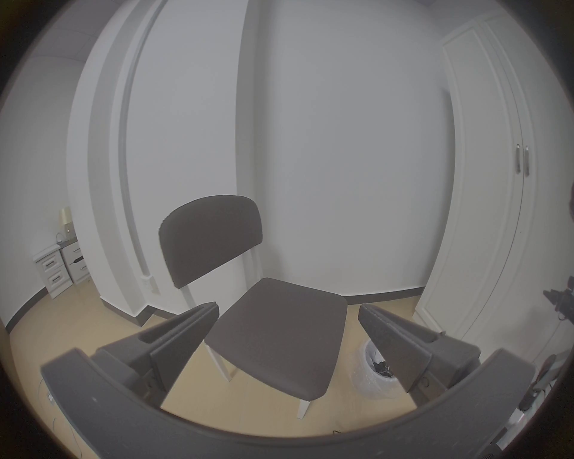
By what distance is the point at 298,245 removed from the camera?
88.9 centimetres

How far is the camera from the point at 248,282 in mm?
655

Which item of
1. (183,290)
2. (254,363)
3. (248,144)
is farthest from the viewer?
(248,144)

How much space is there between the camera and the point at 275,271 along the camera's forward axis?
3.126 feet

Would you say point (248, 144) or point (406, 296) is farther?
point (406, 296)

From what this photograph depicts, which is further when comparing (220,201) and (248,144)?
(248,144)

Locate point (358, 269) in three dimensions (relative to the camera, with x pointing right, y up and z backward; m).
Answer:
(0.463, -0.254, -0.929)

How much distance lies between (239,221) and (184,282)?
256 mm

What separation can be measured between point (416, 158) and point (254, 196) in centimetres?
96.1

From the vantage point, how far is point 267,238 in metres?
0.879

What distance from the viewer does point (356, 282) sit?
96.3 cm

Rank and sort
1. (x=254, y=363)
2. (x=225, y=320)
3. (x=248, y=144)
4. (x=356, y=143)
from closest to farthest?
(x=254, y=363), (x=225, y=320), (x=248, y=144), (x=356, y=143)

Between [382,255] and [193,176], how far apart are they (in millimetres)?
1096

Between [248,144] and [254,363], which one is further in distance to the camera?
[248,144]

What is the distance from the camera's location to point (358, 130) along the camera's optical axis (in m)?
0.667

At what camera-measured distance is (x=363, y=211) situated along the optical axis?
0.808 meters

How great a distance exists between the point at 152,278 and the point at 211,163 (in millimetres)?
755

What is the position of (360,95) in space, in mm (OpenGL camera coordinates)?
(385, 706, -600)

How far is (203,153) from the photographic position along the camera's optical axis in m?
0.472

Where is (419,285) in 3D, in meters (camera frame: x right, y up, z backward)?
(1.073, -0.447, -0.967)

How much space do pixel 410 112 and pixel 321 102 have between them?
53.8cm

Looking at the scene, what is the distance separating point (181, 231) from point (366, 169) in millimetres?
855

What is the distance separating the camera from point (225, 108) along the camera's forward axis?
419 mm
